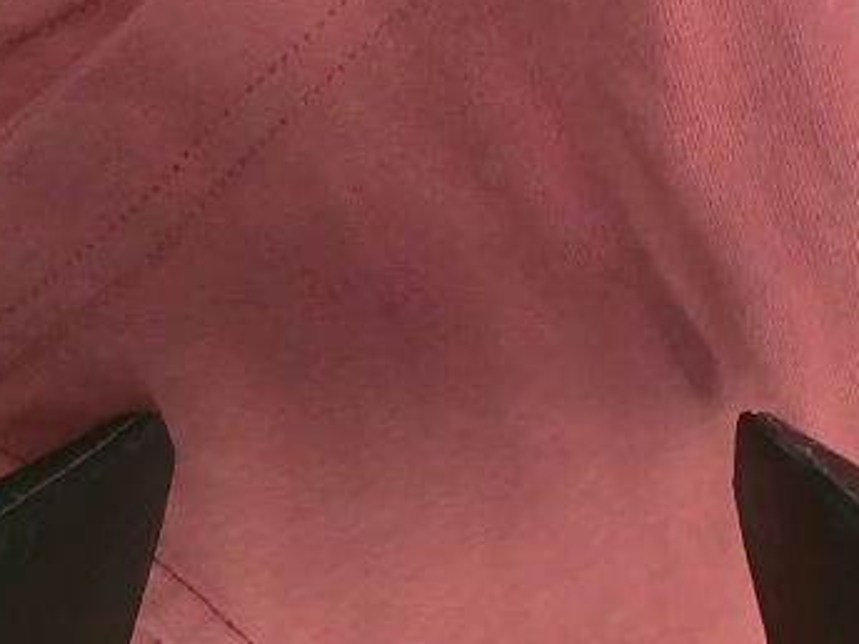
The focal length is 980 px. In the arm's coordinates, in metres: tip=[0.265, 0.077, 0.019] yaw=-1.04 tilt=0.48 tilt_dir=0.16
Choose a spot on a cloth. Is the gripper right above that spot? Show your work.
Cloth: at (360, 76)
Where the gripper would land: (439, 407)
Error right in the picture ≈ -0.010 m
Error up in the picture ≈ 0.054 m
Picture right, in the arm's axes = (cos(yaw), sin(yaw)) = (cos(-1.04), sin(-1.04)) = (0.506, -0.862)
Picture up, in the arm's axes = (-sin(yaw), cos(yaw)) = (0.862, 0.506)
Move = error right × picture right + error up × picture up = -0.010 × (0.506, -0.862) + 0.054 × (0.862, 0.506) = (0.041, 0.036) m
Goal = tip + move = (0.265, 0.077) + (0.041, 0.036) = (0.306, 0.113) m
Distance to move = √(0.041² + 0.036²) = 0.055 m
Lined up (within 0.02 m)? 0.055 ≥ 0.02, so no
